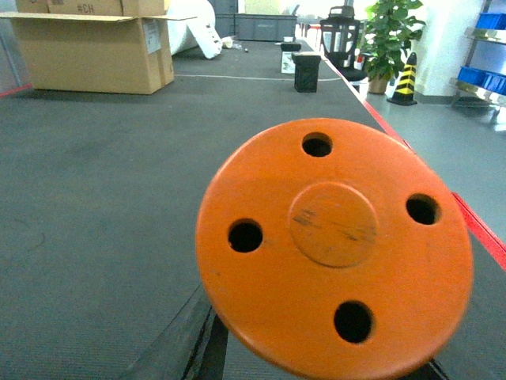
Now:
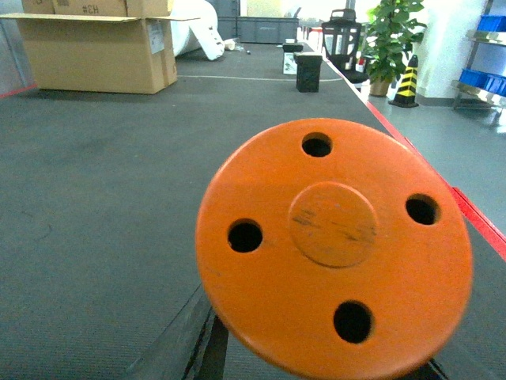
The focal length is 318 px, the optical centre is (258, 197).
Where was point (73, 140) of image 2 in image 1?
[69, 143]
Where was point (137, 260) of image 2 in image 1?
[132, 269]
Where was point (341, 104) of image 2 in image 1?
[340, 105]
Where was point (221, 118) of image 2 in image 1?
[219, 119]
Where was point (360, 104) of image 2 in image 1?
[358, 103]
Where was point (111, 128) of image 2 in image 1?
[107, 130]
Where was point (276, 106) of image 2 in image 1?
[274, 107]
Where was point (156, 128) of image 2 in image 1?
[153, 130]
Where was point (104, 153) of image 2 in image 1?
[100, 157]
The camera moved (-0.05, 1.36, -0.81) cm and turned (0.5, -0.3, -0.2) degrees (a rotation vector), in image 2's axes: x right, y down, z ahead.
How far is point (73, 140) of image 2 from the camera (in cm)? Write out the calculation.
In image 1: (69, 143)
Lens distortion: small
With the camera's turn undone = (69, 143) rotated by (-0.5, 0.3, 0.2) degrees = (72, 145)
Parallax in y = 145 - 140 = 5 px, too small to triangulate
Estimated depth: about 77.2 cm
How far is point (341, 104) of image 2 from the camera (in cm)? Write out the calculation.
In image 1: (340, 105)
Lens distortion: small
With the camera's turn undone = (340, 105) rotated by (-0.5, 0.3, 0.2) degrees = (342, 108)
Parallax in y = 108 - 104 = 4 px, too small to triangulate
Estimated depth: about 110.7 cm
